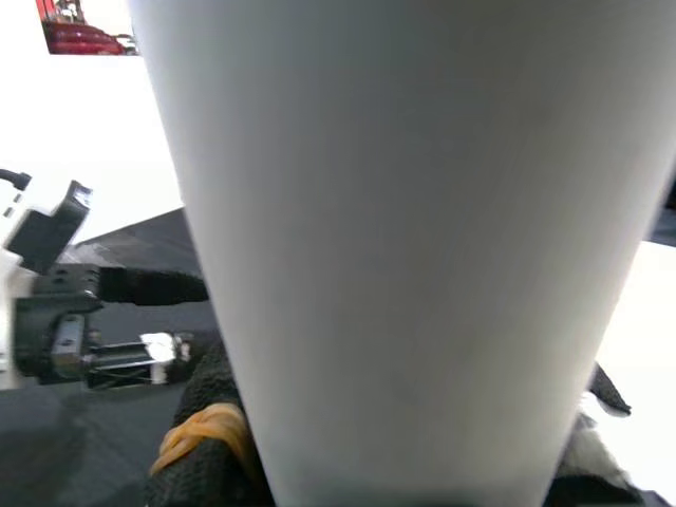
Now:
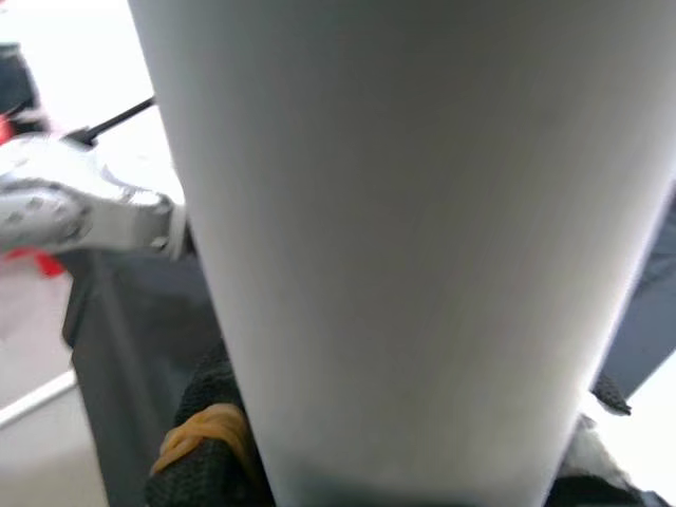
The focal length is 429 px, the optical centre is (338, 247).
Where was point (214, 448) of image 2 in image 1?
on the gripper
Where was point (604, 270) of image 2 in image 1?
on the gripper
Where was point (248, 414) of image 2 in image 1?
on the gripper
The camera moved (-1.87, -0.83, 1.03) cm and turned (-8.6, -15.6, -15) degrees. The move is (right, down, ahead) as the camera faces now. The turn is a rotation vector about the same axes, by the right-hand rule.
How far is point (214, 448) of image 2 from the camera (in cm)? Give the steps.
In image 1: it moves with the camera, so can't triangulate
Estimated depth ≈ 6.1 cm
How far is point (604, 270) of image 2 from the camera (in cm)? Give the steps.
In image 1: it moves with the camera, so can't triangulate
Estimated depth ≈ 4.6 cm
